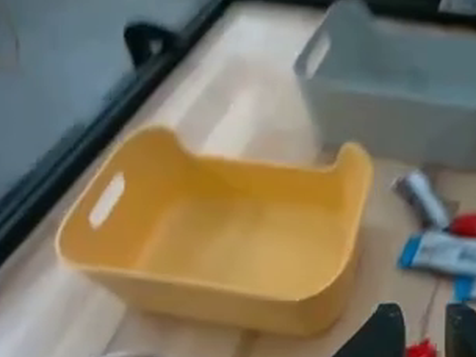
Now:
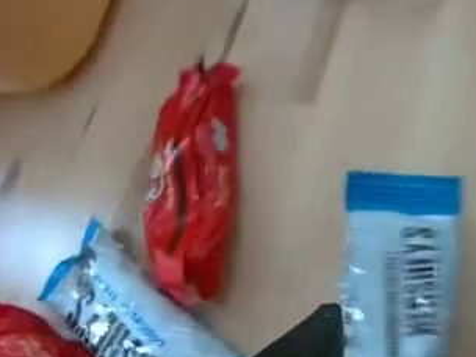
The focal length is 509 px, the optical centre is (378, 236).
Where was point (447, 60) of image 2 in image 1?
out of view
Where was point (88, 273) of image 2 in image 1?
out of view
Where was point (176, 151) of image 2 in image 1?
out of view
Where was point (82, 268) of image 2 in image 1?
out of view
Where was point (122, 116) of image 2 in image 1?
out of view
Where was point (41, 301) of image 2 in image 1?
out of view
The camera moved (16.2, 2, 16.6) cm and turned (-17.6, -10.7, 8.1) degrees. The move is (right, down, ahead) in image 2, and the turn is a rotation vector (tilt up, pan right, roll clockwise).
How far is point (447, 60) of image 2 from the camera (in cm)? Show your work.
Same point in image 1: out of view, so can't triangulate
Estimated depth ≈ 16.7 cm
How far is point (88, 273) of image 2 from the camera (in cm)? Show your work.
Same point in image 1: out of view, so can't triangulate
Estimated depth ≈ 16.2 cm
